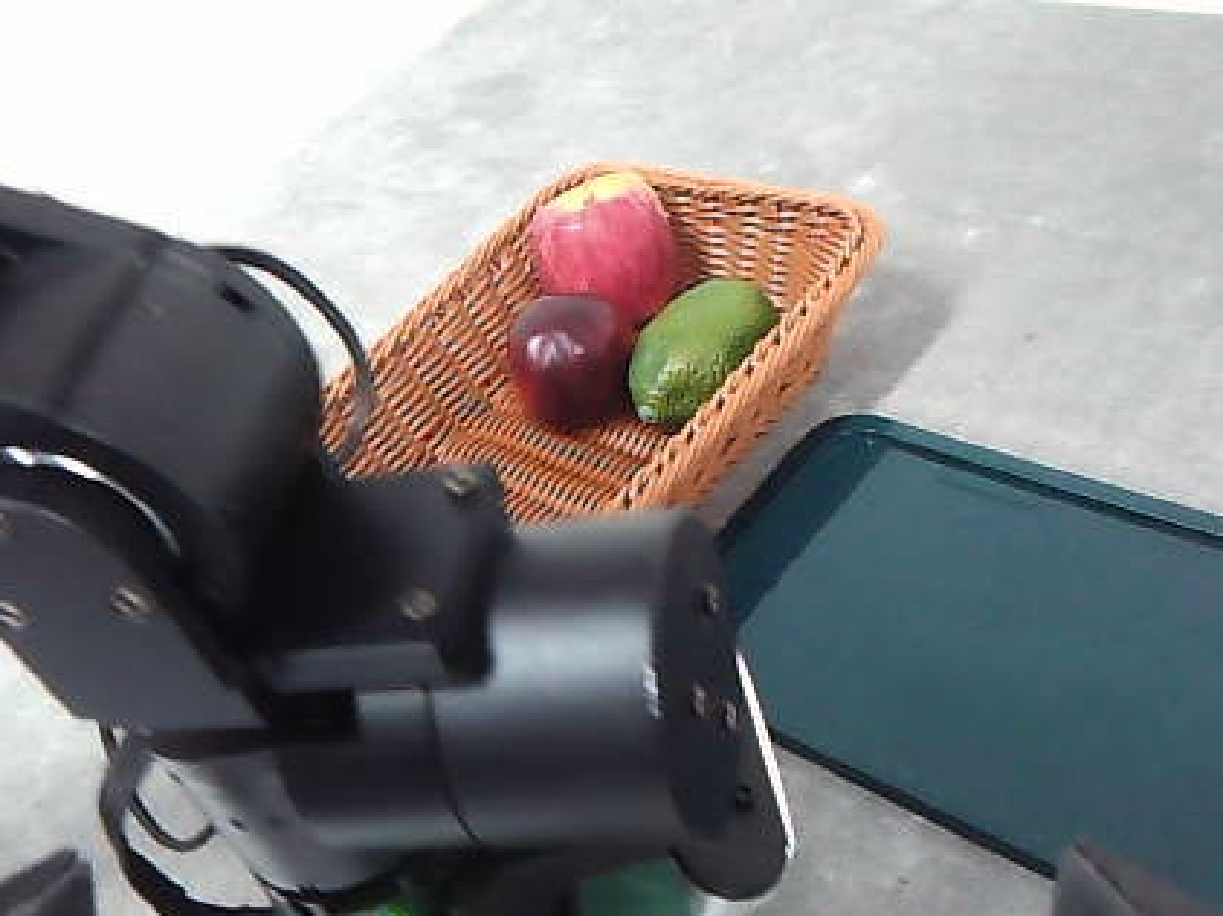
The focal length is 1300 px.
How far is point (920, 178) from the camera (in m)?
0.706
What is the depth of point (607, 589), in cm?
22.2
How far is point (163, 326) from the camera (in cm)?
20.5
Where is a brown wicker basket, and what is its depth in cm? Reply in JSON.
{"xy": [804, 247], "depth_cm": 60.8}
